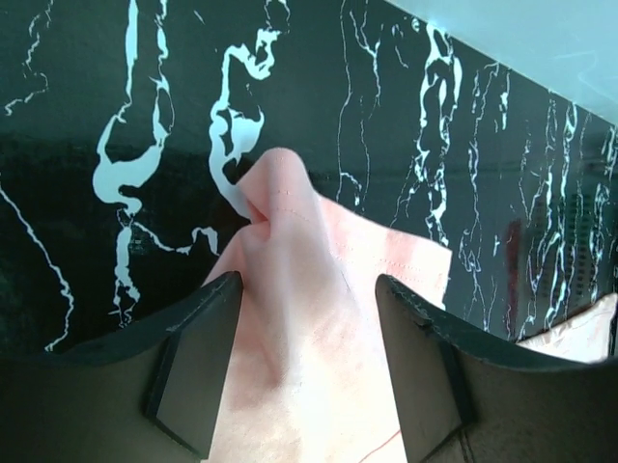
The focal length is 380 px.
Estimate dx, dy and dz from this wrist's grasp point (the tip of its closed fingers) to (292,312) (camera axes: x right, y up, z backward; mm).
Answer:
(-6, -12, -4)

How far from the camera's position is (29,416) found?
46 millimetres

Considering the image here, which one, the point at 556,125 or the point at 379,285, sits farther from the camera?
the point at 556,125

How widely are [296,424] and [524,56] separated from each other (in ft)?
0.914

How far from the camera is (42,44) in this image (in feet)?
0.357

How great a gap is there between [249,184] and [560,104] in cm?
32.7

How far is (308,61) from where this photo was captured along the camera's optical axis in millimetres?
166

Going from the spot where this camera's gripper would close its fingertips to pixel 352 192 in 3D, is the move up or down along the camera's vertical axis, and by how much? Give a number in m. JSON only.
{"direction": "up", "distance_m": 0.041}

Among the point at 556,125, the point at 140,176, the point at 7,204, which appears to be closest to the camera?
the point at 7,204

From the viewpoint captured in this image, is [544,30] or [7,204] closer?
[7,204]

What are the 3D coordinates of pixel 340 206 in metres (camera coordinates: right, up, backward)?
(0.014, 0.014, -0.181)

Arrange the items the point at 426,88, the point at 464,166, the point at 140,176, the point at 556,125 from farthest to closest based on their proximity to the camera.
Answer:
the point at 556,125, the point at 464,166, the point at 426,88, the point at 140,176

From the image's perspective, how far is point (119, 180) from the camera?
12.5 cm

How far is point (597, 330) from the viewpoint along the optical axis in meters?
0.453

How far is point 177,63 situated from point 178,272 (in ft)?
0.247

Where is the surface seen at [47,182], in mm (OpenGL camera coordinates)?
(-79, 16, -113)

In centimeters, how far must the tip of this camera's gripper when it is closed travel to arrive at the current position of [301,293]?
0.8

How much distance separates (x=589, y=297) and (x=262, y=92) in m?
0.470

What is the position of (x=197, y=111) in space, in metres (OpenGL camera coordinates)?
(-0.042, 0.046, -0.138)

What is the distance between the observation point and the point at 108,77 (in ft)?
0.393

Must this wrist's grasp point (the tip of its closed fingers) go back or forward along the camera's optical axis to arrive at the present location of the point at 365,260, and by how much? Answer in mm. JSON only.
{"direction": "forward", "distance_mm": 44}

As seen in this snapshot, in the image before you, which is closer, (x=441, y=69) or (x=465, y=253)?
(x=441, y=69)

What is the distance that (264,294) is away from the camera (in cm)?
14.7

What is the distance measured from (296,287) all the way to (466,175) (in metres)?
0.161

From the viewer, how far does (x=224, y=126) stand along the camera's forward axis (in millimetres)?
145

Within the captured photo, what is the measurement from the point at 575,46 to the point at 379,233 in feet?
0.639

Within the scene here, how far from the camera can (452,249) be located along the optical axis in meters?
0.249
